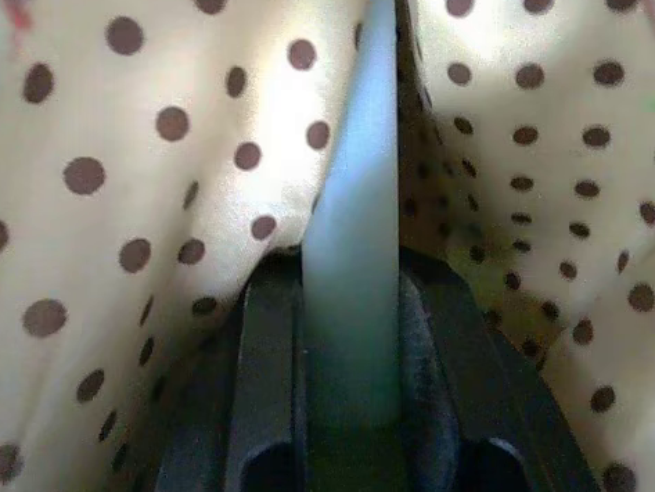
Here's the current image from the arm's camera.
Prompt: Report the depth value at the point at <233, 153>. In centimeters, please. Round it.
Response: Around 7 cm.

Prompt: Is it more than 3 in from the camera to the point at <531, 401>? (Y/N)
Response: N

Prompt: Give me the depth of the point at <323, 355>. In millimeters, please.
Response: I'd say 79 mm.

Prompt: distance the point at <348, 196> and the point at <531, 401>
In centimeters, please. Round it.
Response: They're about 4 cm apart.

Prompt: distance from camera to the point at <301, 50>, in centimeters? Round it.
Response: It's roughly 7 cm from the lens.

